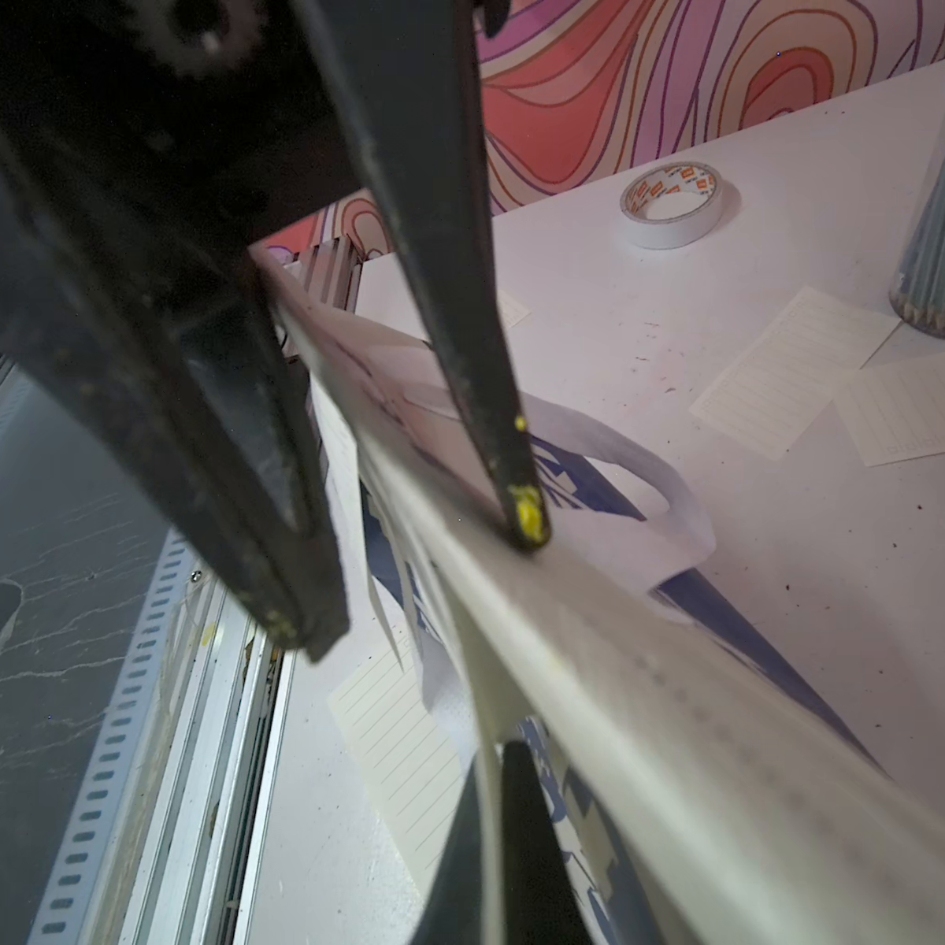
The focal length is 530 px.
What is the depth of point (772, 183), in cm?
50.0
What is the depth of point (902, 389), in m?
0.350
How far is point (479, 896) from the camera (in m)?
0.063
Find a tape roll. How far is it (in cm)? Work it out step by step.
Pixel: (677, 179)
Edges: (621, 210), (721, 201)
Apparent span = sqrt((721 - 621)^2 + (210 - 201)^2) = 100 px
Actual span: about 9.2 cm
Depth = focal length * actual span / apparent span = 530 * 9.2 / 100 = 48.8 cm
